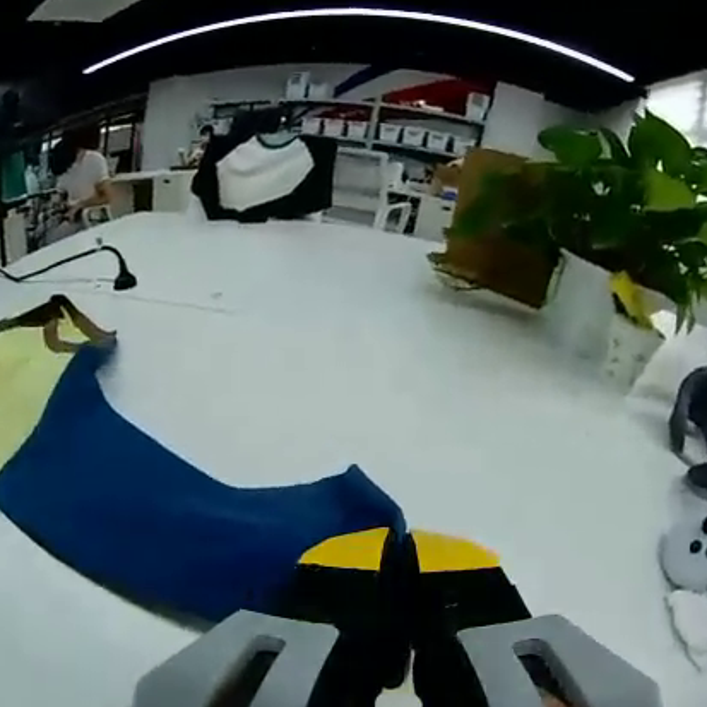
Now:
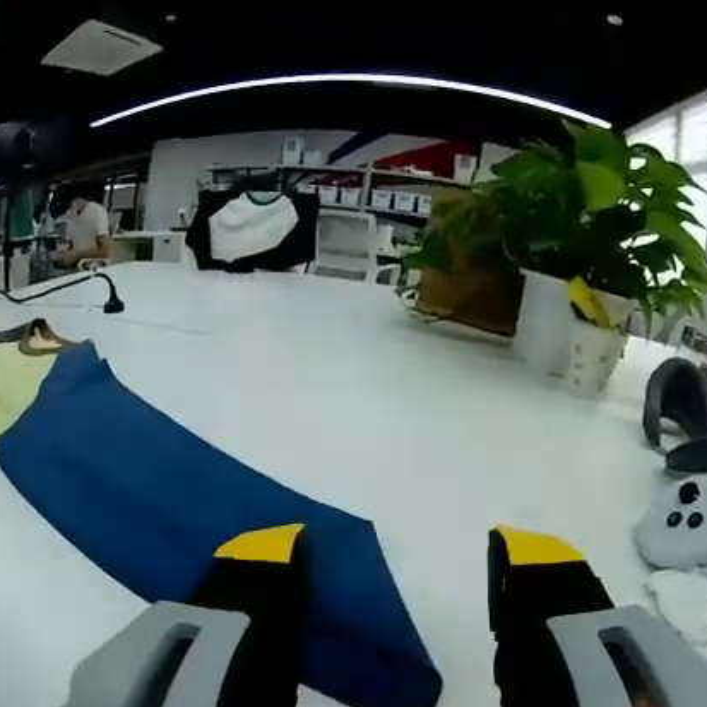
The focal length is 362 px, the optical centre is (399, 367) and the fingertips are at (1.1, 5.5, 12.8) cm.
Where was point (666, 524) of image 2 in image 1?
[689, 550]
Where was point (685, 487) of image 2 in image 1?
out of view
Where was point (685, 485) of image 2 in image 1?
out of view
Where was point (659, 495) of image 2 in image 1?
[682, 513]
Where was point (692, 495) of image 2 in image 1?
out of view
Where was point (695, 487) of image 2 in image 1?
out of view
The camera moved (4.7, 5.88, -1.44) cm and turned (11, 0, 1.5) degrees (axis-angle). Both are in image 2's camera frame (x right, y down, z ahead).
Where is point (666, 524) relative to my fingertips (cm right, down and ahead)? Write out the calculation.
Match in image 1: (689, 550)
Lens distortion: too large to triangulate
Estimated depth ≈ 15.4 cm
Right of the camera ≈ 15.7 cm
Down from the camera ≈ 9.3 cm
From the fingertips = (right, down, depth) - fingertips = (15.7, 9.3, 15.4) - (1.1, 5.5, 12.8) = (14.6, 3.8, 2.6) cm
Between the fingers? no
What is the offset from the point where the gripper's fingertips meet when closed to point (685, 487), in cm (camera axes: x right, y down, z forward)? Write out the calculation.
Match in image 1: out of view, so can't triangulate
Estimated depth ≈ 16.0 cm
Right of the camera ≈ 17.4 cm
Down from the camera ≈ 7.3 cm
From the fingertips = (right, down, depth) - fingertips = (17.4, 7.3, 16.0) - (1.1, 5.5, 12.8) = (16.3, 1.8, 3.2) cm
Between the fingers? no
